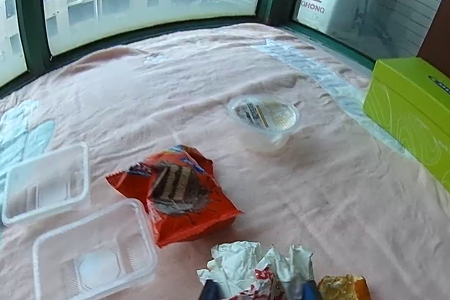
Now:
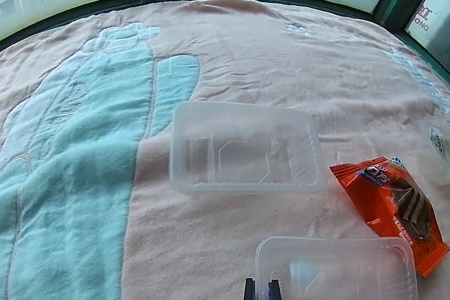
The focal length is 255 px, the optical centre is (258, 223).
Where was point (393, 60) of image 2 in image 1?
[258, 51]
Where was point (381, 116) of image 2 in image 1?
[204, 110]
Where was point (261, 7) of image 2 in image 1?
[124, 50]
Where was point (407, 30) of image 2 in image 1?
[295, 18]
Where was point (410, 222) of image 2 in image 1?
[170, 199]
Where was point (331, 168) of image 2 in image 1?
[108, 177]
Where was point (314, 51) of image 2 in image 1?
[157, 75]
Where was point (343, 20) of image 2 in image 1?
[215, 31]
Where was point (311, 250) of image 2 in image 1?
[90, 248]
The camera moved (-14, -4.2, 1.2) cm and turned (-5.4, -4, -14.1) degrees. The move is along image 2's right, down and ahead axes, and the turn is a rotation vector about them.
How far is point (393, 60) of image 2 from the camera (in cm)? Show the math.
Same point in image 1: (258, 51)
Lens distortion: too large to triangulate
Depth by eye ≈ 35.1 cm
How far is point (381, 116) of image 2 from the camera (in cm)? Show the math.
Same point in image 1: (204, 110)
Lens distortion: too large to triangulate
Depth by eye ≈ 23.7 cm
